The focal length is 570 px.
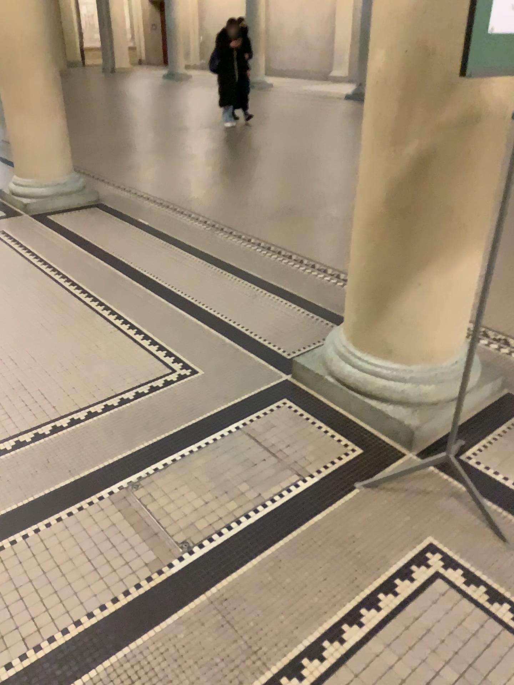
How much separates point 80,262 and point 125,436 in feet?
7.09

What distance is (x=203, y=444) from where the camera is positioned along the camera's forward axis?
2.36m

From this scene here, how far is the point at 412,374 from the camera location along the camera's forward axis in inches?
94.4

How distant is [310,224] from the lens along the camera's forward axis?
4809mm

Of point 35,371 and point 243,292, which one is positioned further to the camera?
point 243,292

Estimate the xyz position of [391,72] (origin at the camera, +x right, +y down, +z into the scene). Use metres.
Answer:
(0.46, -0.90, 1.95)

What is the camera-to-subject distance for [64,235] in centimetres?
471

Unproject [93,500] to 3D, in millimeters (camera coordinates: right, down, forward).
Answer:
(-593, 605, 2070)

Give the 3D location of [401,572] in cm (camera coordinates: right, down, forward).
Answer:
(46, 75, 178)

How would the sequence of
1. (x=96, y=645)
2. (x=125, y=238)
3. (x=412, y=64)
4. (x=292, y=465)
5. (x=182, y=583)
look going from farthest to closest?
(x=125, y=238), (x=292, y=465), (x=412, y=64), (x=182, y=583), (x=96, y=645)

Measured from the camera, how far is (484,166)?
2023 mm

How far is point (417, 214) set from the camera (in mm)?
2105

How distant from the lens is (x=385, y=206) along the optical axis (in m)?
2.14

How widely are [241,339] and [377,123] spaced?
57.1 inches

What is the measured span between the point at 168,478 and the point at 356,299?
1.09m

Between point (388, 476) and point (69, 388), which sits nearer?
point (388, 476)

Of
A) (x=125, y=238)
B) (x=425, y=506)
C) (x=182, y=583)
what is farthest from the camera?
(x=125, y=238)

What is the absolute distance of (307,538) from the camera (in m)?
1.92

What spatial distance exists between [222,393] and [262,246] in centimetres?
206

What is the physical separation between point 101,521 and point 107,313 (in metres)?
1.70

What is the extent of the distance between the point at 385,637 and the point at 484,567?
0.43m

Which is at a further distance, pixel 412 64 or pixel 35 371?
pixel 35 371

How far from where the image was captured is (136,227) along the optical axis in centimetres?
490
